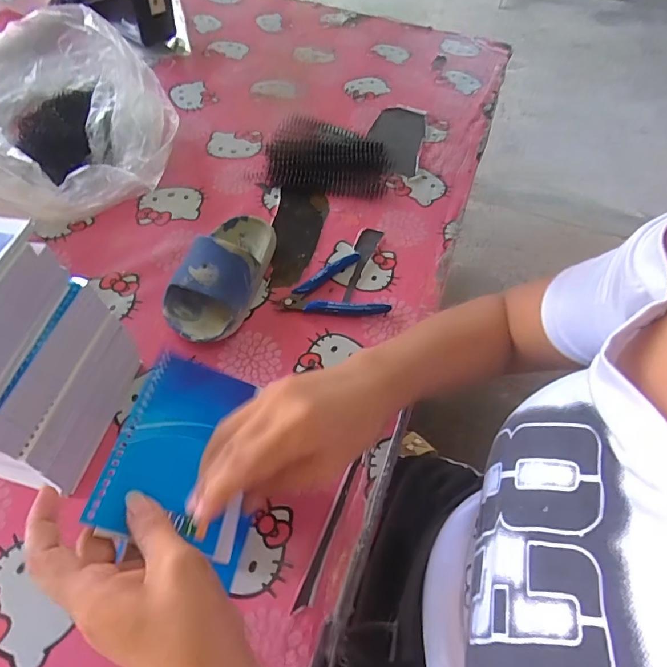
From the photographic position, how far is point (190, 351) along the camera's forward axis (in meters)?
0.441

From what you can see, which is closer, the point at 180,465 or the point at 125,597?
the point at 125,597

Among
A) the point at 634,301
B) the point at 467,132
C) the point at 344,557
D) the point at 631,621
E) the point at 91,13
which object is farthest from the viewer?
the point at 467,132

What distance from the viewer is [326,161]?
60.2cm

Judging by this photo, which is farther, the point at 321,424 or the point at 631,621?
the point at 321,424

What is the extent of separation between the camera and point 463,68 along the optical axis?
0.826m

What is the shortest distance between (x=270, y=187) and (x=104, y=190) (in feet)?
0.681

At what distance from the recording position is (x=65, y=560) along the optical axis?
0.704ft

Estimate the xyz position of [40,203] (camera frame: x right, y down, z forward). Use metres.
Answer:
(-0.324, -0.143, 0.470)

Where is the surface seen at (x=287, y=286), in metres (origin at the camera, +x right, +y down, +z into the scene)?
(-0.053, -0.053, 0.490)

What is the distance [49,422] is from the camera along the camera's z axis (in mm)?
309

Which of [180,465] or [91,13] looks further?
[91,13]

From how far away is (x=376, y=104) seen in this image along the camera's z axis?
737 mm

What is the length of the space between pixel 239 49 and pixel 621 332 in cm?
84.2

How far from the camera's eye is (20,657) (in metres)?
0.286

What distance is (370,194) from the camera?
58.7cm

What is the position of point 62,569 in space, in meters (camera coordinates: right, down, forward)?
(-0.135, 0.117, 0.211)

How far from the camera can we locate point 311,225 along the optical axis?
55.5 cm

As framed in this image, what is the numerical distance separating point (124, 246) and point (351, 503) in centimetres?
38.7

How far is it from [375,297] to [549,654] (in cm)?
35.3

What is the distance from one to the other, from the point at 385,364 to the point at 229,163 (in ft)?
1.459

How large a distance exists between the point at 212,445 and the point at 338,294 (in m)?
0.271

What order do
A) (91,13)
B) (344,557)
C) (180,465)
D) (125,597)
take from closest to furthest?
(125,597)
(180,465)
(344,557)
(91,13)
